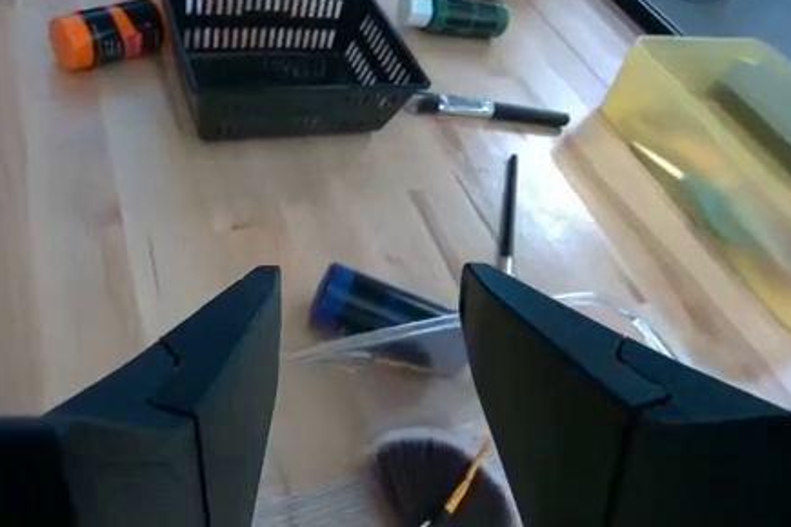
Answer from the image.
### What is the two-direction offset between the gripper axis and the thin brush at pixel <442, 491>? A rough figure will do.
right 4 cm / down 15 cm

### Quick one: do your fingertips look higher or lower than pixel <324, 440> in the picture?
higher

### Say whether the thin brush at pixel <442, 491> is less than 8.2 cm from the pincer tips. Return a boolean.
false

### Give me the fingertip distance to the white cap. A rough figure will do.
43 cm

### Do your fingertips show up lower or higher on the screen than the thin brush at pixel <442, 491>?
higher

